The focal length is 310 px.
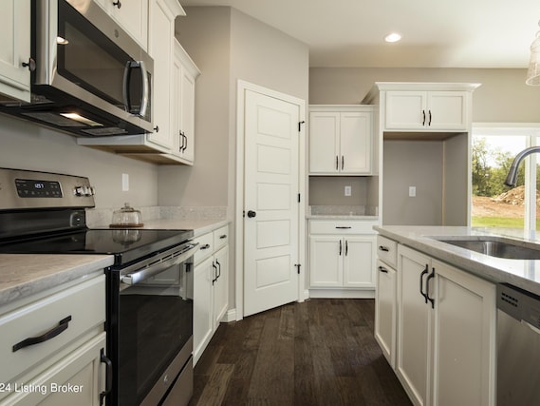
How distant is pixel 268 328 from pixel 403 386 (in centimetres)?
120

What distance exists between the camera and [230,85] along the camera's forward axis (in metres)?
2.78

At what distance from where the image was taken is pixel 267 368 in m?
1.97

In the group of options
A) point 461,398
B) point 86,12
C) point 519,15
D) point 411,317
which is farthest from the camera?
point 519,15

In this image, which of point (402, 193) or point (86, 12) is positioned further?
point (402, 193)

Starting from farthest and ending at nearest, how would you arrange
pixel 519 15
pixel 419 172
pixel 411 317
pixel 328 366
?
pixel 419 172 → pixel 519 15 → pixel 328 366 → pixel 411 317

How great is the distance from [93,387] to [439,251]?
1208mm

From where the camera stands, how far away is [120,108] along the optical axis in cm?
145

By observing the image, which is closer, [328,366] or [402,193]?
[328,366]

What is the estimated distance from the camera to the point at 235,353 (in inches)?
85.3

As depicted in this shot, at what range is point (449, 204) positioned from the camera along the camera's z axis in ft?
12.0

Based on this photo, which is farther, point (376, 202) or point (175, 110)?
point (376, 202)

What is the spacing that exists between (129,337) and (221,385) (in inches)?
39.6

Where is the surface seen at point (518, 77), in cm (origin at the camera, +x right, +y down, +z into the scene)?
(322, -162, 391)

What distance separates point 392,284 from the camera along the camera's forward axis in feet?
5.82

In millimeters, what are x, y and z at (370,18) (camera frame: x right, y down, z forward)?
(973, -1775, 2963)

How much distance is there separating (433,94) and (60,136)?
3.39 m

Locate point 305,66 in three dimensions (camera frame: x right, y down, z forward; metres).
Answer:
(0.38, -1.48, 3.34)

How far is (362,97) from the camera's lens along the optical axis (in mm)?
3982

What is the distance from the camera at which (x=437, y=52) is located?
360 cm

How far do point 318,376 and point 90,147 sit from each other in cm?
193

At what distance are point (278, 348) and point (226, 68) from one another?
2.34 m

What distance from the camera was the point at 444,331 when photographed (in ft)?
3.84
